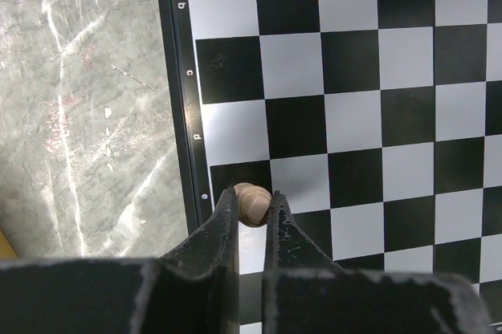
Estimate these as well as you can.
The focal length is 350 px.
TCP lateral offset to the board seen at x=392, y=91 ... right 2.7in
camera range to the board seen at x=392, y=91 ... 7.4in
